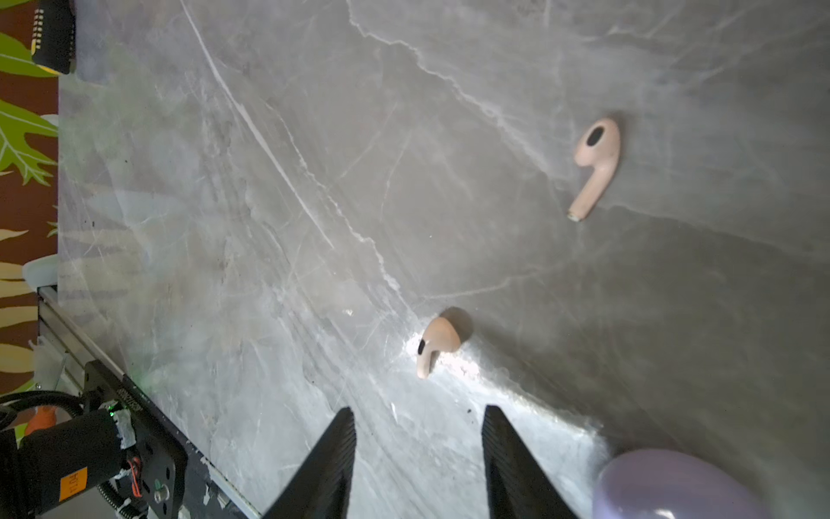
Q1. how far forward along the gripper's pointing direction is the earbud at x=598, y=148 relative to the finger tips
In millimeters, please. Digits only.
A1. 40

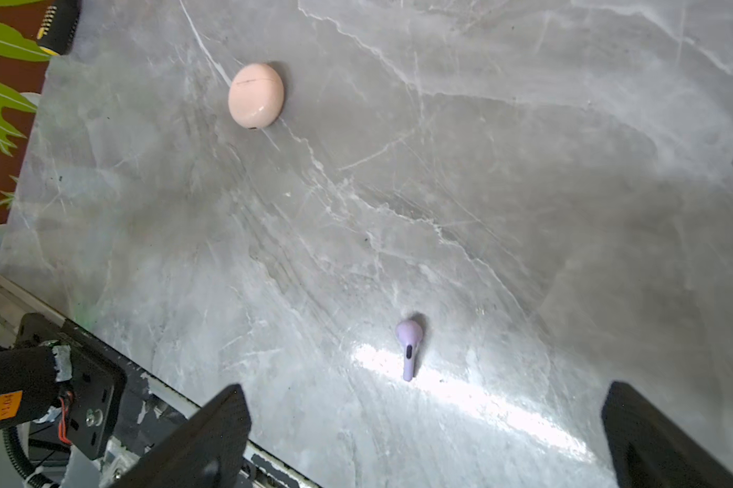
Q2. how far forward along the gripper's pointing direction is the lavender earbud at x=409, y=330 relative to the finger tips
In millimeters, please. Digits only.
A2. 91

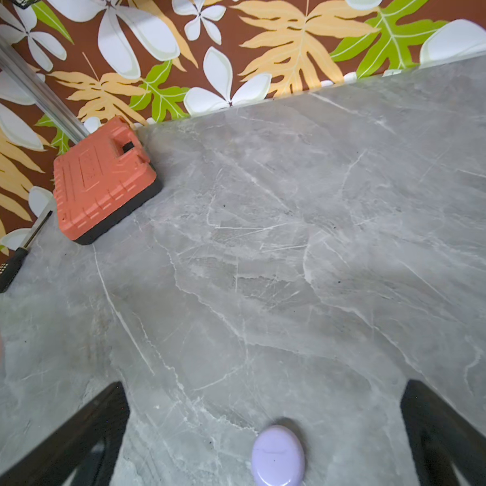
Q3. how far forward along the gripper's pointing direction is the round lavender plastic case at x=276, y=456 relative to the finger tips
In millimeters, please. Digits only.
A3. 75

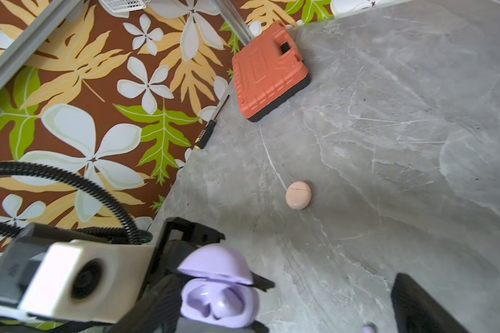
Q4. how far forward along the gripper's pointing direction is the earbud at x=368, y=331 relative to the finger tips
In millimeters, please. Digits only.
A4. 108

